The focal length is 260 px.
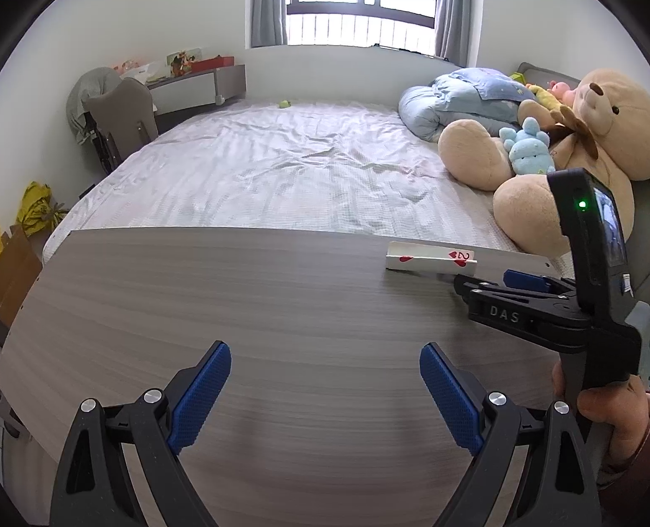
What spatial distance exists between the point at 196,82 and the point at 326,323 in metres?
1.43

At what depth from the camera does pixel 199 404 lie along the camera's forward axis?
75mm

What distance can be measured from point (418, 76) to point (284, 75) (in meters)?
0.84

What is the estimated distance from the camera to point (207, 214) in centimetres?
46.2

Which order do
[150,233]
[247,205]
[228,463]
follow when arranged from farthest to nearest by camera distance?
1. [247,205]
2. [150,233]
3. [228,463]

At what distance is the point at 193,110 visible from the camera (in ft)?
3.64

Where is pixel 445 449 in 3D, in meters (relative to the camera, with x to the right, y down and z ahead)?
(0.082, 0.125, 0.126)

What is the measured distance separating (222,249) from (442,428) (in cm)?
25.8

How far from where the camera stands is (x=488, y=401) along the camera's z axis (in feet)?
0.20

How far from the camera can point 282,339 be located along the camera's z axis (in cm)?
18.7

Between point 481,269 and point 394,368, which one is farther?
point 481,269

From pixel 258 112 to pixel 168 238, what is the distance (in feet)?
3.54

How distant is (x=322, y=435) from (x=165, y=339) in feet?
0.48

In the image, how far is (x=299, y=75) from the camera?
1.29 meters

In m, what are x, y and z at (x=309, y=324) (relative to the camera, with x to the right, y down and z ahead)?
(-0.013, 0.048, 0.198)

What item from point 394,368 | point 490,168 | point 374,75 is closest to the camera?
point 394,368

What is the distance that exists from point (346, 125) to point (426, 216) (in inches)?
25.20

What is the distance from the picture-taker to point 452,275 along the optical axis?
0.24m

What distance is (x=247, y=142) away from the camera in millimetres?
750

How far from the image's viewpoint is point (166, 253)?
25.0 cm

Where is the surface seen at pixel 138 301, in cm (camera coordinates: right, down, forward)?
(-18.4, 3.5, 20.3)

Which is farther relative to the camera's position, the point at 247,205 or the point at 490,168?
the point at 490,168

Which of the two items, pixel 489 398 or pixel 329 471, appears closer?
pixel 489 398
